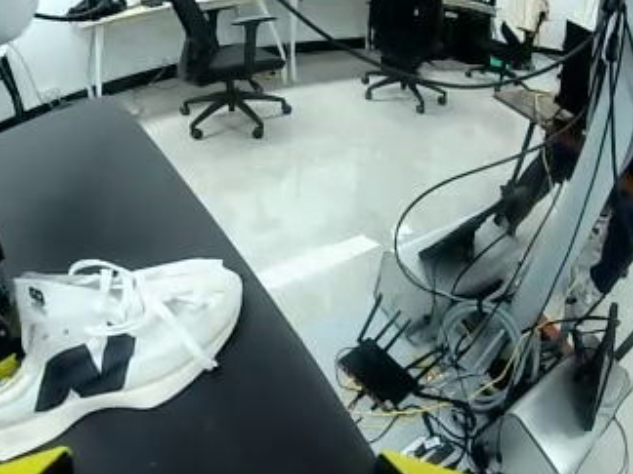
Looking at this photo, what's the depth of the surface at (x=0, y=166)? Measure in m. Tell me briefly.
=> The distance between the lens and the surface at (x=0, y=166) is 0.624 m.
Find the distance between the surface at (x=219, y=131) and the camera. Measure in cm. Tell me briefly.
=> The camera sees the surface at (x=219, y=131) at a depth of 234.5 cm.
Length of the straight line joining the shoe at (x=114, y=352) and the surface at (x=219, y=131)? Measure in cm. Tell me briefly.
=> Measured in 3D, the distance from the shoe at (x=114, y=352) to the surface at (x=219, y=131) is 222.5 cm.
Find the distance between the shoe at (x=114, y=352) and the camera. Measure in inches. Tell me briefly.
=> The distance from the camera to the shoe at (x=114, y=352) is 10.9 in.
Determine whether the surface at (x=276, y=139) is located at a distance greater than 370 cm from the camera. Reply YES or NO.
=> NO.
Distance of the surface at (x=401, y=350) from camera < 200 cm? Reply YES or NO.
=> YES.
